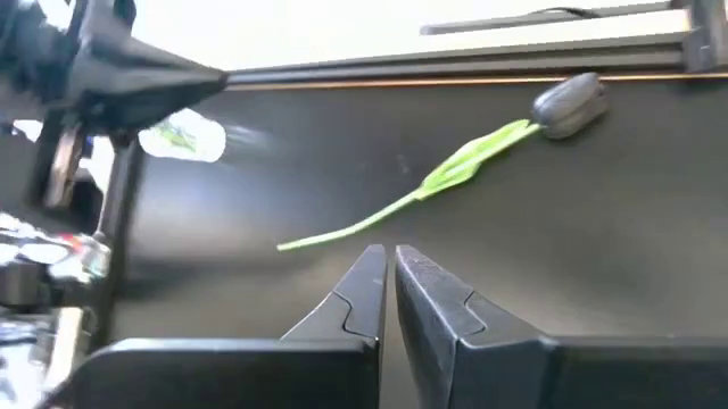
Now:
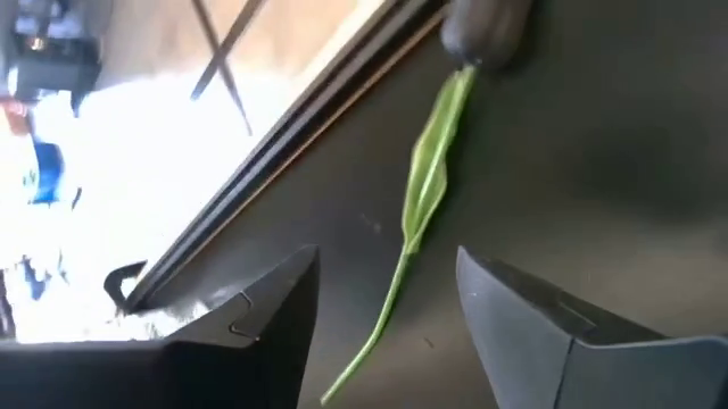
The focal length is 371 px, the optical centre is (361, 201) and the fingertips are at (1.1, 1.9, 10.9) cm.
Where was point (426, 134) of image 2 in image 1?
[480, 141]
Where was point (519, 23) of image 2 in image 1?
[581, 123]
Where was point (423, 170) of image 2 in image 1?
[462, 159]
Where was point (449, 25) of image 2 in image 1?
[544, 95]
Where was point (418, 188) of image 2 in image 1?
[452, 165]
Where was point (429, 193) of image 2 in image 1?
[456, 174]
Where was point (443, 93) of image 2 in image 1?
[507, 126]
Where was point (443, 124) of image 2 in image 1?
[494, 143]
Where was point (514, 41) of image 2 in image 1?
[571, 131]
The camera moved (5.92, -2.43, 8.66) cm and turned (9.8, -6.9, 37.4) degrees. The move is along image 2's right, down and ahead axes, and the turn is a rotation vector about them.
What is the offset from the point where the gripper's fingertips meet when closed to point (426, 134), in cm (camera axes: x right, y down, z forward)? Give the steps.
In image 1: (480, 141)
Lens distortion: small
Without the rotation = (480, 141) rotated by (-9.8, 6.9, -37.4) degrees = (481, 125)
Disparity in x = 481 - 426 = 55 px
Pixels from centre = 481 - 361 = 120 px
Depth = (focal length · move right - pixels from centre · move ahead) / disparity = (371 · 5.92 - 120 · 8.66) / 55 = (2196.32 - 1039.2) / 55 = 1157.12 / 55 = 21.0 cm
Right of the camera = (x - centre x) · depth / focal length = (426 - 361) · 21.0 / 371 = 3.7 cm
Down from the camera = (y - centre y) · depth / focal length = (134 - 201) · 21.0 / 371 = -3.8 cm
Offset = (right, down, depth) - fingertips = (3.7, -3.8, 21.0) - (1.1, 1.9, 10.9) = (2.6, -5.7, 10.1) cm
Is that point where the fingertips would close? no
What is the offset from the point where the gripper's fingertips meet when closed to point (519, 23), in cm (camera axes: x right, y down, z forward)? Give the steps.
In image 1: (581, 123)
Lens distortion: small
Without the rotation = (581, 123) rotated by (-9.8, 6.9, -37.4) degrees = (552, 48)
Disparity in x = 552 - 519 = 33 px
Pixels from centre = 552 - 361 = 191 px
Depth = (focal length · move right - pixels from centre · move ahead) / disparity = (371 · 5.92 - 191 · 8.66) / 33 = (2196.32 - 1654.06) / 33 = 542.26 / 33 = 16.4 cm
Right of the camera = (x - centre x) · depth / focal length = (519 - 361) · 16.4 / 371 = 7.0 cm
Down from the camera = (y - centre y) · depth / focal length = (23 - 201) · 16.4 / 371 = -7.9 cm
Offset = (right, down, depth) - fingertips = (7.0, -7.9, 16.4) - (1.1, 1.9, 10.9) = (5.9, -9.8, 5.5) cm
Is that point where the fingertips would close? no
